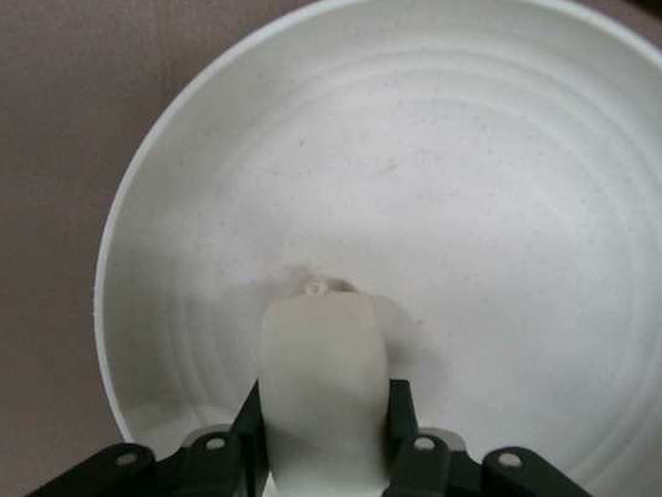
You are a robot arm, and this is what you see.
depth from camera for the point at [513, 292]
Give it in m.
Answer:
About 0.155m from the camera.
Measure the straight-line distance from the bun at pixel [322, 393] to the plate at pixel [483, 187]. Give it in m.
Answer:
It's about 0.078m.
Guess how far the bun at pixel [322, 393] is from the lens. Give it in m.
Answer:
About 0.133m from the camera.
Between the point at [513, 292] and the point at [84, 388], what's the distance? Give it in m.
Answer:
About 0.154m, straight-line.
